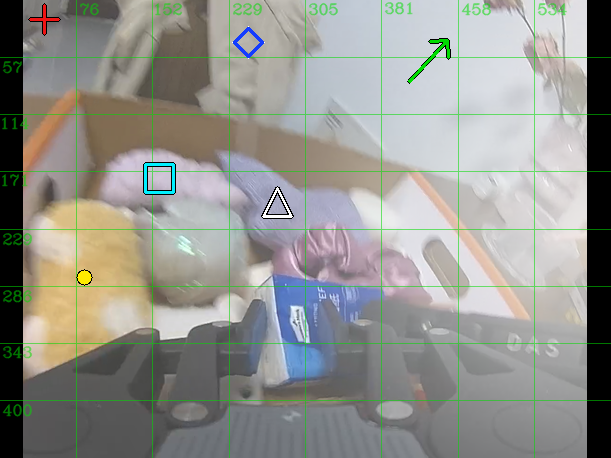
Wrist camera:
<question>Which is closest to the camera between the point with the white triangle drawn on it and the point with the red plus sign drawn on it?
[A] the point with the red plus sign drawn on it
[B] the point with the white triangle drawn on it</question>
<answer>[B] the point with the white triangle drawn on it</answer>
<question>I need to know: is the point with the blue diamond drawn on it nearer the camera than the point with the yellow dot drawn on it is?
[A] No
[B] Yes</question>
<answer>[A] No</answer>
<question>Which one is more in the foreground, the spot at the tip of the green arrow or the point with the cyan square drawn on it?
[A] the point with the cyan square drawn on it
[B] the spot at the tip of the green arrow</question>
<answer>[A] the point with the cyan square drawn on it</answer>
